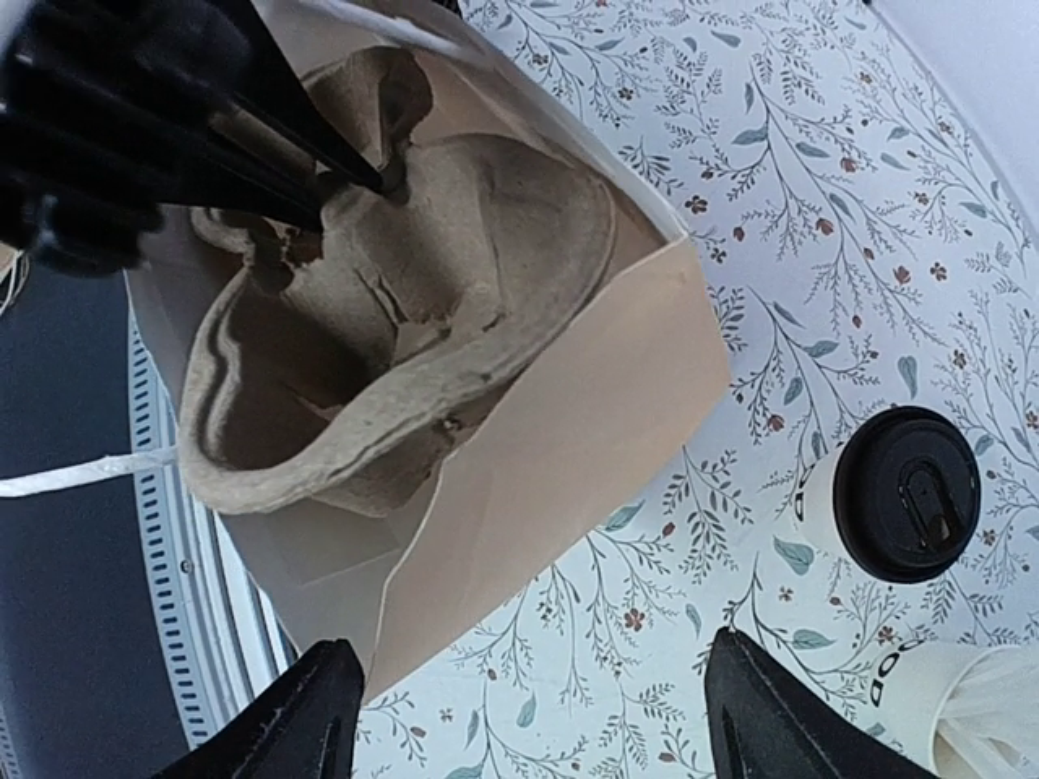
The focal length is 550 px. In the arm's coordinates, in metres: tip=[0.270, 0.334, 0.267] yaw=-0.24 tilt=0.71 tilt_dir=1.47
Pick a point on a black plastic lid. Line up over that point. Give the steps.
Black plastic lid: at (906, 486)
Spot straight below the gripper: (575, 571)
Offset right in the image ≈ 0.165 m
Offset up in the image ≈ 0.033 m
Image right, in the arm's axes = (cos(yaw), sin(yaw)) = (cos(-0.24), sin(-0.24)) = (0.971, -0.238)
Image up, in the arm's axes = (-sin(yaw), cos(yaw)) = (0.238, 0.971)
Move = offset right * image right + offset up * image up = 0.165 * (0.971, -0.238) + 0.033 * (0.238, 0.971) = (0.168, -0.007) m
Target = tip + move = (0.270, 0.334) + (0.168, -0.007) = (0.438, 0.327) m
Length of the move = sqrt(0.168^2 + (-0.007)^2) = 0.168 m
Lined up before moving (within 0.02 m)? 0.168 >= 0.02, so no
